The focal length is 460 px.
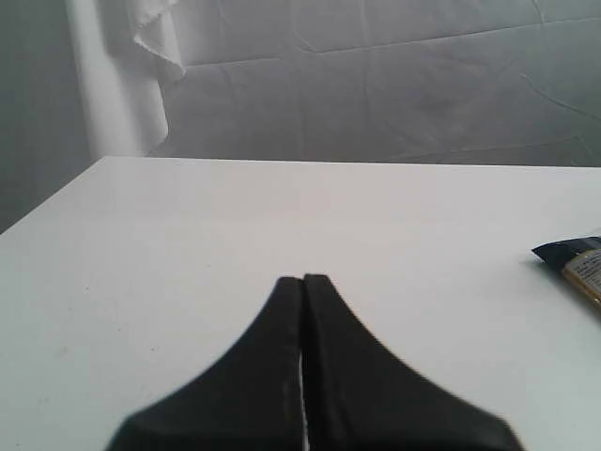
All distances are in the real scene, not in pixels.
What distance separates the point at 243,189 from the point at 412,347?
1.067ft

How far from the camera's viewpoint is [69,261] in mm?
474

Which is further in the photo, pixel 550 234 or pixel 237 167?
pixel 237 167

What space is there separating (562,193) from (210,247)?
43.1 centimetres

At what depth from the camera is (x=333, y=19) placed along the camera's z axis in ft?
2.963

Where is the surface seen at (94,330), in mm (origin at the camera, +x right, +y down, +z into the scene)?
(-171, 105, 389)

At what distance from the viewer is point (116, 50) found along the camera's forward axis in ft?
2.830

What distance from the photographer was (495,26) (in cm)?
90.1

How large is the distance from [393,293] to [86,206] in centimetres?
39.3

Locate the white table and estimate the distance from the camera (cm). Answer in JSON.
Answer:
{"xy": [188, 244], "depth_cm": 49.5}

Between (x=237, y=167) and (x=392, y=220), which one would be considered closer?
(x=392, y=220)

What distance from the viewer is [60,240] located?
510 mm

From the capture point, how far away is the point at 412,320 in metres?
0.381

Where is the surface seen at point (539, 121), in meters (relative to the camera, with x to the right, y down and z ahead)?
(0.497, -0.171, 0.964)

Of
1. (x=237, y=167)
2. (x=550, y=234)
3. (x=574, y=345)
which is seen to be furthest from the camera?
(x=237, y=167)

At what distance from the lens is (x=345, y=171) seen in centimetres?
65.1

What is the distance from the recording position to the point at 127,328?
388mm

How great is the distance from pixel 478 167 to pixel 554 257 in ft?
0.803
